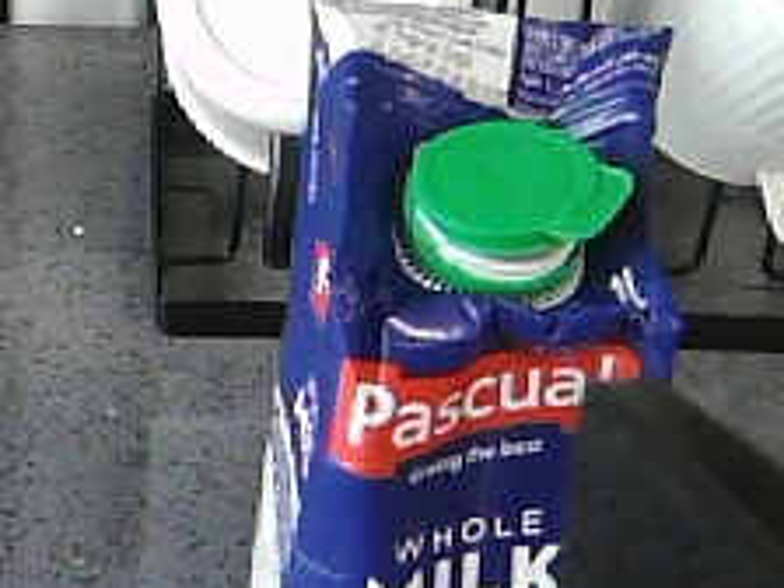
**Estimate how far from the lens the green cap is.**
27.5 cm.

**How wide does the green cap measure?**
3.0 cm.

